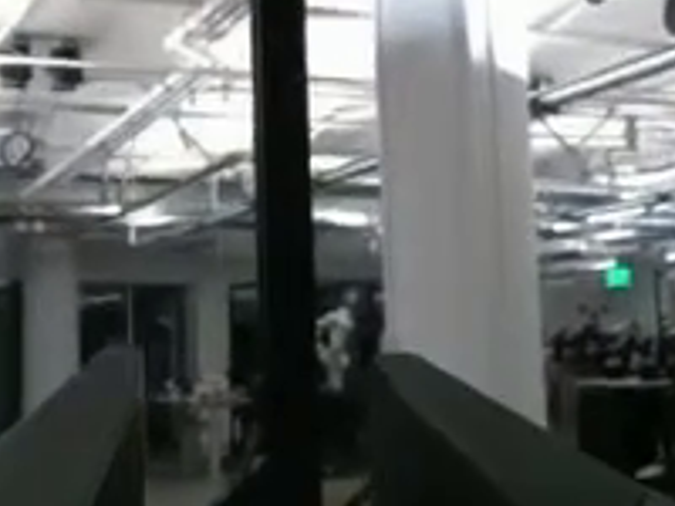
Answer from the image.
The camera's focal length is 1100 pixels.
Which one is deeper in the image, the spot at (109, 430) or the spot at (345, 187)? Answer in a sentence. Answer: The spot at (345, 187) is further.
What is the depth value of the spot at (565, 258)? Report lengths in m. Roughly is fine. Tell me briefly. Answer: Depth: 5.3 metres.
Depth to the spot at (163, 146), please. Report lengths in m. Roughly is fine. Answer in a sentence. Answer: It's 4.9 metres away.
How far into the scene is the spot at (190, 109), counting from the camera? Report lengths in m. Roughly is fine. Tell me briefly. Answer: 5.0 metres, roughly.
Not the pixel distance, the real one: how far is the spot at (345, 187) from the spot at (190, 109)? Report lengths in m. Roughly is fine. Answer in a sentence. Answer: My estimate is 0.8 metres.
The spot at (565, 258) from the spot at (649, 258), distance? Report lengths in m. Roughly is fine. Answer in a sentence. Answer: My estimate is 0.4 metres.
